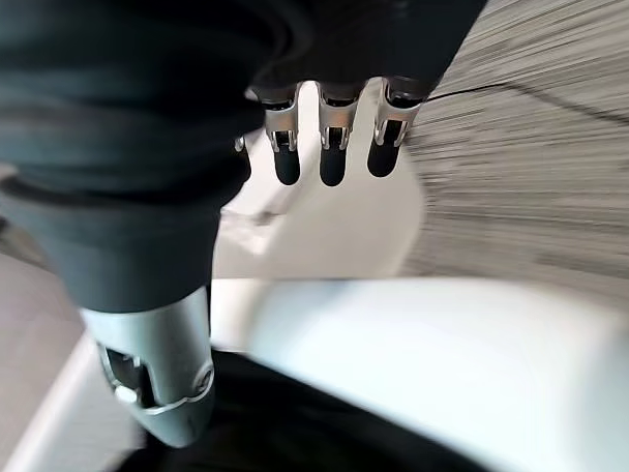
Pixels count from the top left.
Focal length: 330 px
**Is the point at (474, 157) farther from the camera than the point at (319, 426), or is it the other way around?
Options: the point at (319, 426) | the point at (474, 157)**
the point at (474, 157)

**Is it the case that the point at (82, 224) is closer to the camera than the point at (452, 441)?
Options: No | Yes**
Yes

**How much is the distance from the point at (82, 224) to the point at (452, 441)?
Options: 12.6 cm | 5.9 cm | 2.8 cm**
12.6 cm

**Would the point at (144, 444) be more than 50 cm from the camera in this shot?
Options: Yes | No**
No

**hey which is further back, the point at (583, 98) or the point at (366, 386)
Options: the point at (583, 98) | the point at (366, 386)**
the point at (583, 98)

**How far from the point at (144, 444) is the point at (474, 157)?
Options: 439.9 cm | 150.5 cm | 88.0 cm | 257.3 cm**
88.0 cm

